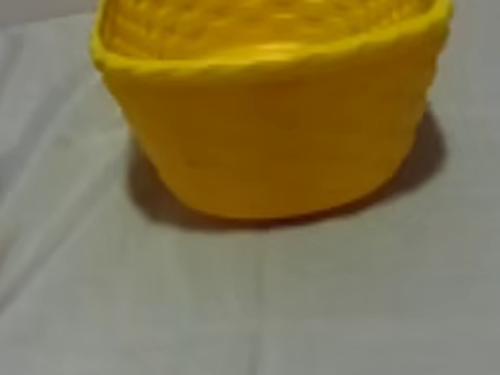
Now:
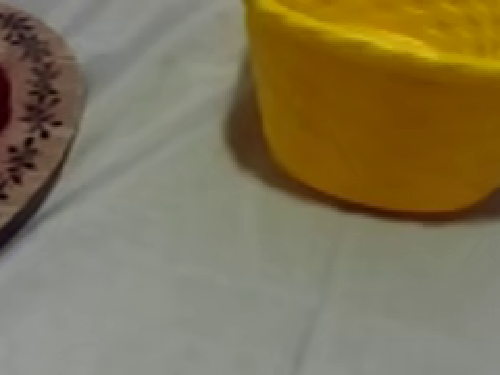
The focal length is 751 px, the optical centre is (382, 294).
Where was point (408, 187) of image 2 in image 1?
[313, 187]
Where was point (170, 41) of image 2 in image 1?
[60, 122]
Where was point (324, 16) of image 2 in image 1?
[198, 49]
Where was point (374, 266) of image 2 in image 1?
[302, 273]
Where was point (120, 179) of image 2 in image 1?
[44, 269]
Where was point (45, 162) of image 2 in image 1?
out of view
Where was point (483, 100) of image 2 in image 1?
[350, 81]
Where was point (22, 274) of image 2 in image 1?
out of view
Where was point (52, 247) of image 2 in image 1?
out of view
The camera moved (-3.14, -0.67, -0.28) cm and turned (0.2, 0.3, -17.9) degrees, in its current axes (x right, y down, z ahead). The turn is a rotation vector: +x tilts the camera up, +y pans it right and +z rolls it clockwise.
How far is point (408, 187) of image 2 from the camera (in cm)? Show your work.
Same point in image 1: (313, 187)
Lens distortion: small
Without the rotation = (313, 187) rotated by (-0.2, -0.3, 17.9) degrees = (345, 173)
Parallax in x = 345 - 408 = -63 px
Pixels from centre = 345 - 382 = -37 px
Depth = (focal length × move right - pixels from centre × move ahead) / parallax = (751 × (-3.14) - (-37) × (-0.28)) / (-63) = (-2358.14 - 10.36) / (-63) = -2368.5 / (-63) = 37.6 cm
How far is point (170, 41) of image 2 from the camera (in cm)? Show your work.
Same point in image 1: (60, 122)
Lens distortion: too large to triangulate
Depth by eye ≈ 45.8 cm
